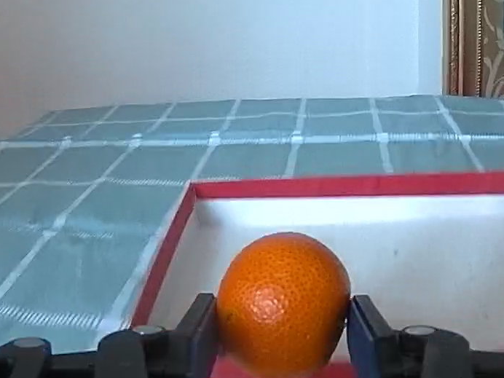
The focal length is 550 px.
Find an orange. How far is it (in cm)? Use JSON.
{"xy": [282, 303], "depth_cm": 13.1}
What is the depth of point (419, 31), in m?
0.964
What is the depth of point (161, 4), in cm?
86.8
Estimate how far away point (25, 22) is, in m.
0.828
